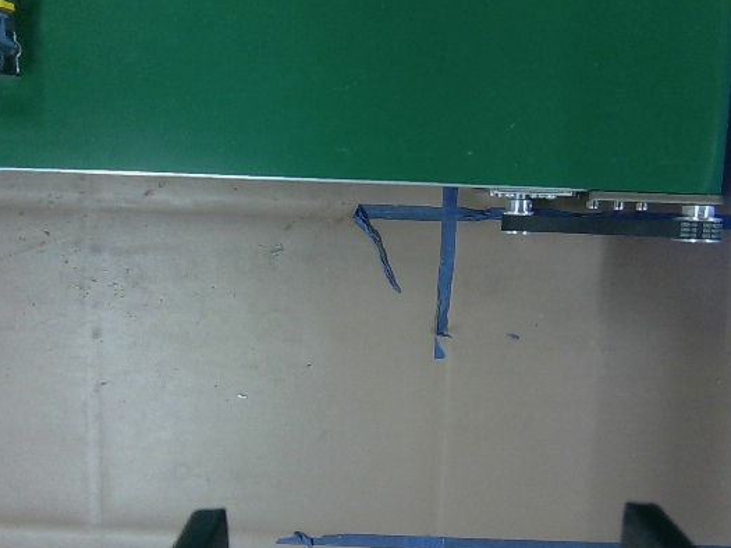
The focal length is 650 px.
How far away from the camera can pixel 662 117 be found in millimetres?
367

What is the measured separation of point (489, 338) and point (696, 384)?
15.0cm

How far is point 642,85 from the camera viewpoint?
0.366 metres

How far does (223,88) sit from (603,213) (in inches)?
9.24

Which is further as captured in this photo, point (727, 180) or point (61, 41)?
point (727, 180)

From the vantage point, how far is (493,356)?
0.454m

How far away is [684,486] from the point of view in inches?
18.08

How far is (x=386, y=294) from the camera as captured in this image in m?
0.451

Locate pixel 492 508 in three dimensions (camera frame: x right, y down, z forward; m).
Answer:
(0.092, 0.170, 0.465)

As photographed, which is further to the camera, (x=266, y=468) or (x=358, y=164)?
(x=266, y=468)

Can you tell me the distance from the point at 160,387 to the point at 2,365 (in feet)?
0.376

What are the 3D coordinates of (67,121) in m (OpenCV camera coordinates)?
(-0.171, -0.088, 0.376)

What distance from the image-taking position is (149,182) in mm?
448

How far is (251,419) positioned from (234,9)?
0.887 feet

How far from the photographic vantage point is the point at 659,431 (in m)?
0.456

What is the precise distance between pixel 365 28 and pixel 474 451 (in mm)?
292

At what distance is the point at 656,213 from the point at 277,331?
257mm

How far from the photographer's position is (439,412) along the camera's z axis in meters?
0.459

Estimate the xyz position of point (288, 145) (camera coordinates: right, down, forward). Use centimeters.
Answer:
(-4.4, -7.4, 37.4)

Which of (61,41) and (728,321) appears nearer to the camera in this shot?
(61,41)

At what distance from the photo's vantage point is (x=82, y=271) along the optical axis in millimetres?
455
